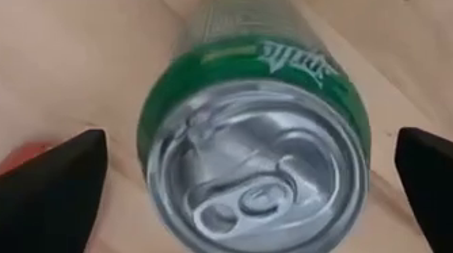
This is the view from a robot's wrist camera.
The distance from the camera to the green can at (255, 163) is 0.10 meters.
